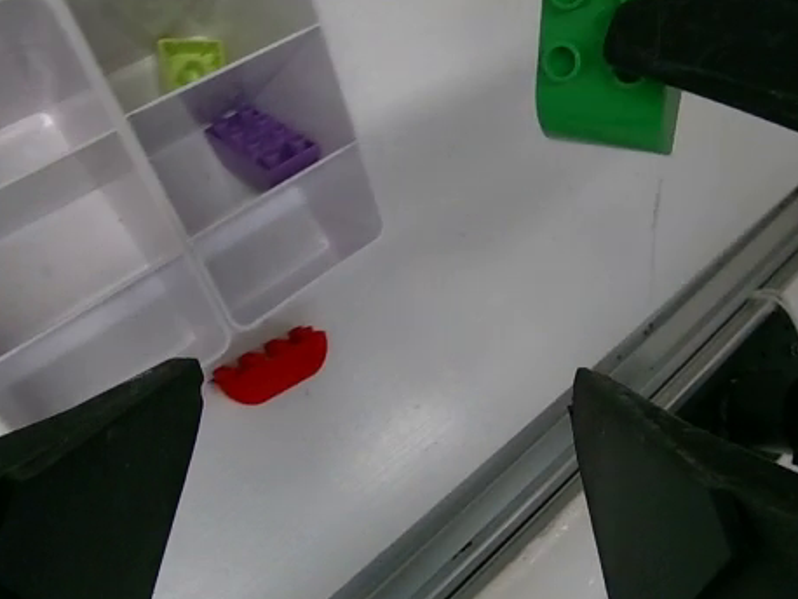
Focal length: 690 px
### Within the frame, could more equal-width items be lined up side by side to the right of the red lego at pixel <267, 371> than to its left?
yes

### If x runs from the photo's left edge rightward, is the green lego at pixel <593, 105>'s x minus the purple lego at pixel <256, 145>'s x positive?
yes

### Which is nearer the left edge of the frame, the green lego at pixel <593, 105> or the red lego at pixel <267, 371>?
the red lego

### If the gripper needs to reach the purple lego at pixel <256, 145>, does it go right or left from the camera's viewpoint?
left

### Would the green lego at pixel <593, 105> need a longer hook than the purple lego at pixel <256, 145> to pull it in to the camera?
no

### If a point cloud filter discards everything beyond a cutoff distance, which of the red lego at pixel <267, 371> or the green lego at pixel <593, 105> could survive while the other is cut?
the green lego

